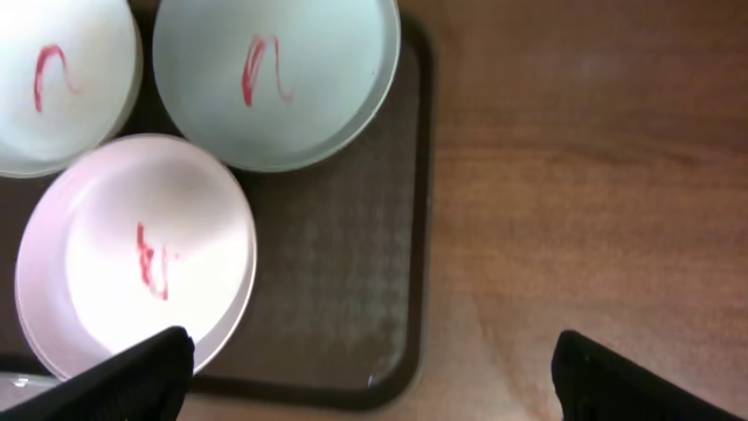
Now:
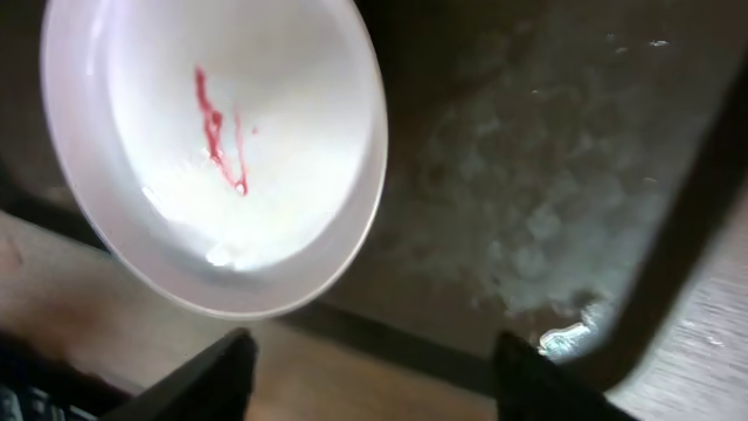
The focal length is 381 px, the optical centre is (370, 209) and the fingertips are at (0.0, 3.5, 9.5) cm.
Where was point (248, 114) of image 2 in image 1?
[172, 247]
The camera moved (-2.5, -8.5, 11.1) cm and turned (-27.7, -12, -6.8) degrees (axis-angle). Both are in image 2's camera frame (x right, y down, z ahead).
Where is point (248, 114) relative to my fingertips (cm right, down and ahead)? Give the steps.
In image 1: (172, 247)
Lens distortion: small
With the camera's turn undone = (172, 247) rotated by (27.7, 12, 6.8) degrees = (262, 40)
Shift in y = 40 - 114 = -74 px
Pixels from centre = 40 - 209 = -169 px
Depth = (focal length × move down - pixels from centre × move ahead) / shift = (381 × (-8.5) - (-169) × 11.1) / (-74) = (-3238.5 - (-1875.9)) / (-74) = -1362.6 / (-74) = 18.4 cm
Right of the camera = (x - centre x) × depth / focal length = (248 - 370) × 18.4 / 381 = -5.9 cm
Down from the camera = (y - centre y) × depth / focal length = (114 - 209) × 18.4 / 381 = -4.6 cm
Offset = (right, down, depth) - fingertips = (-5.9, -4.6, 18.4) - (0.0, 3.5, 9.5) = (-5.9, -8.1, 8.9) cm
Would the fingertips close on that exact spot? no
